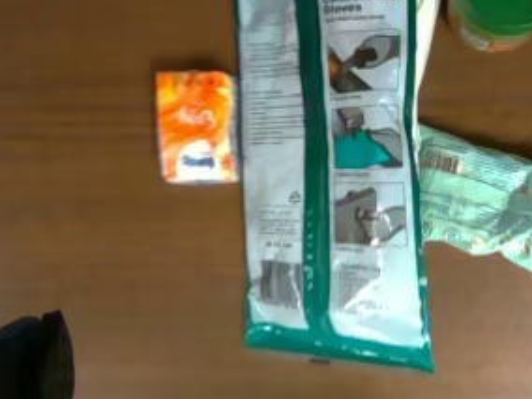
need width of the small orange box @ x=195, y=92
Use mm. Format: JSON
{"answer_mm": 53}
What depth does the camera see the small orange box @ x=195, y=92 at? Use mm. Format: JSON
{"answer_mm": 412}
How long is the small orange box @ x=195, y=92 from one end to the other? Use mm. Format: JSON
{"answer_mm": 75}
